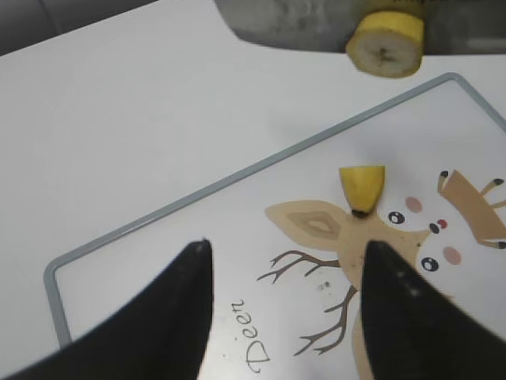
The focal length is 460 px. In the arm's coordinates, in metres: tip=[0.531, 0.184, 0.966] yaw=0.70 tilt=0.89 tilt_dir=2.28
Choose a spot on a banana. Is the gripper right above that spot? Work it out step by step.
Banana: at (384, 48)
Where the gripper would land: (282, 365)
Gap right in the picture ≈ 0.052 m
Gap up in the picture ≈ 0.138 m
Picture right, in the arm's axes = (cos(yaw), sin(yaw)) = (cos(0.70), sin(0.70)) = (0.765, 0.644)
Picture up, in the arm's axes = (-sin(yaw), cos(yaw)) = (-0.644, 0.765)
Move = gap right * picture right + gap up * picture up = 0.052 * (0.765, 0.644) + 0.138 * (-0.644, 0.765) = (-0.049, 0.139) m
New position = tip + move = (0.531, 0.184) + (-0.049, 0.139) = (0.482, 0.323) m
Length of the move = sqrt((-0.049)^2 + 0.139^2) = 0.147 m
Lined up (within 0.02 m)? 0.147 >= 0.02, so no
